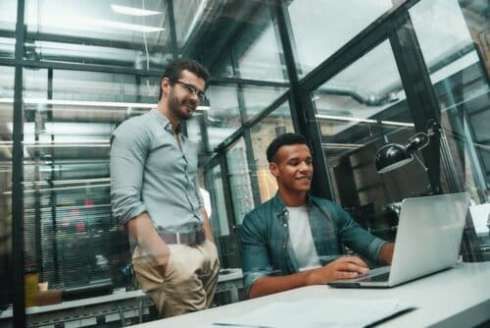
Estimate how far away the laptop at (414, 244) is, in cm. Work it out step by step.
Opposite edges: (329, 283), (462, 238)
Real size: about 35.5 cm
Apparent size = sqrt((462 - 329)^2 + (283 - 238)^2) = 140 px
Focal length: about 320 px
Depth = focal length * real size / apparent size = 320 * 35.5 / 140 = 81.1 cm
